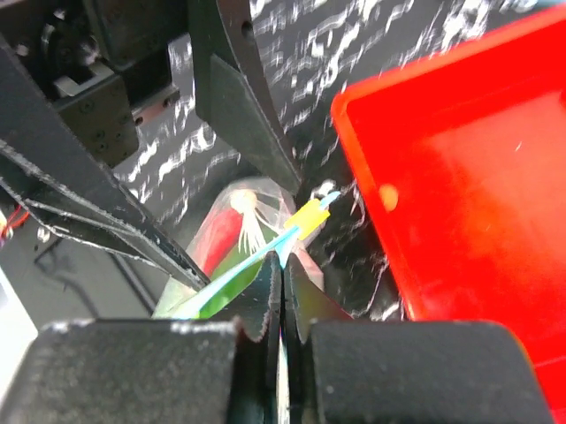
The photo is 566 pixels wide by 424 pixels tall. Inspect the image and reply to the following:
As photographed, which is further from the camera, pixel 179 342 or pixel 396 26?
pixel 396 26

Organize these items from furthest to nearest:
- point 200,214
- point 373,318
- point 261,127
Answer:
point 200,214 > point 373,318 > point 261,127

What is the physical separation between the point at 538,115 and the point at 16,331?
0.618 m

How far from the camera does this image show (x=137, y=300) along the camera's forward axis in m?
0.382

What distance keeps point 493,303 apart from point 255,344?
0.335 m

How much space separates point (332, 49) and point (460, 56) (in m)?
0.159

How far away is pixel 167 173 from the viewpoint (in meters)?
0.411

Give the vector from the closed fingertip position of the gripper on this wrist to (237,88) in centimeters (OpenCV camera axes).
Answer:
(-2.1, -7.8, 1.1)

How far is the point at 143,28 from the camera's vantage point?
139mm

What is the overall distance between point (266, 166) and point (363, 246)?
19.2cm

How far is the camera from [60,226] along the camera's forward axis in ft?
0.520

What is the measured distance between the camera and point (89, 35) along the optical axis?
13.7 cm

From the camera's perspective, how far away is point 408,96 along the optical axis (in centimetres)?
32.0

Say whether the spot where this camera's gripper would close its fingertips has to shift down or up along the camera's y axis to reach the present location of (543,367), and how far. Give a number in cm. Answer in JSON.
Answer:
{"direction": "down", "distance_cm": 10.8}

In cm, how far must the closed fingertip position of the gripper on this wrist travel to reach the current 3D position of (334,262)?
21.0

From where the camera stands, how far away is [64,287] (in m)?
0.400

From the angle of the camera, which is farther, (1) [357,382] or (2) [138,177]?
(2) [138,177]

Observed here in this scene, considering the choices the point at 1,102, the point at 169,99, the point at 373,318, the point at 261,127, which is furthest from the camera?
the point at 373,318

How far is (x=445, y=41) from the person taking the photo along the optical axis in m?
0.381

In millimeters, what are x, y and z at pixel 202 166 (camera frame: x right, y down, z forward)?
(-97, -58, 404)

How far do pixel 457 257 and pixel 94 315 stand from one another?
38.9 centimetres

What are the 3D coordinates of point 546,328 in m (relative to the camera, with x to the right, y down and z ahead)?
(0.226, 0.098, 0.299)

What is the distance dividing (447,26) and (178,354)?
0.460 m

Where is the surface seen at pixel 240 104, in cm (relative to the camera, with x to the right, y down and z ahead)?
(-2.2, -5.4, 16.7)

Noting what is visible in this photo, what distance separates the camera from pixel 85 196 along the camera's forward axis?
0.119 meters

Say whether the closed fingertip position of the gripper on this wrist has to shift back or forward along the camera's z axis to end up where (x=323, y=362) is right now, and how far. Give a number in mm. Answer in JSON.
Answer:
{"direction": "back", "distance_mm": 115}

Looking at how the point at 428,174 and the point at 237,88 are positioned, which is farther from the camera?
the point at 428,174
